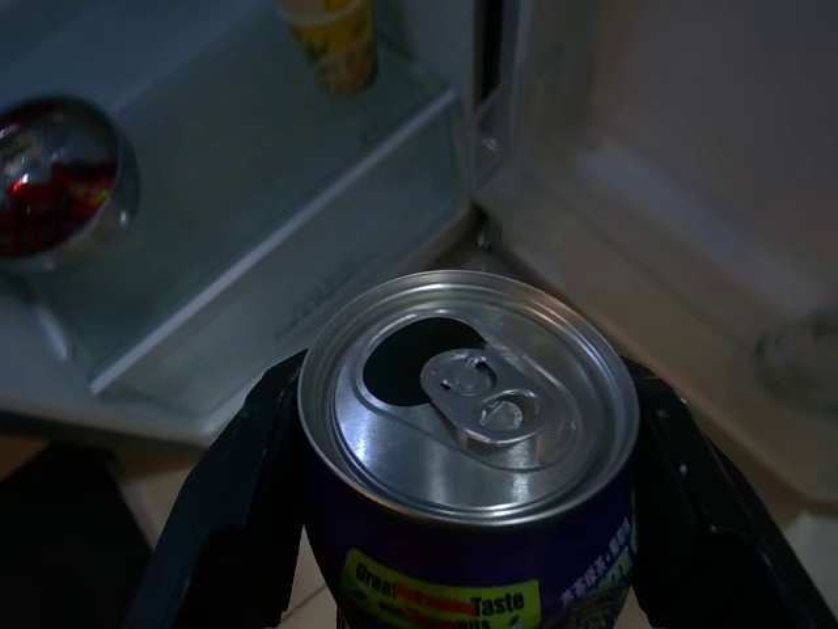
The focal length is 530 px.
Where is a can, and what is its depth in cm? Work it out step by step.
Location: (469, 409)
Opposite edges: (310, 450), (631, 450)
Apparent size = 631 - 310 = 321 px
Real size: about 4.4 cm
Depth = focal length * real size / apparent size = 530 * 4.4 / 321 = 7.3 cm
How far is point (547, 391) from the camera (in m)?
0.08
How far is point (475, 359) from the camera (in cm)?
8.4
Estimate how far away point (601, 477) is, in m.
0.07
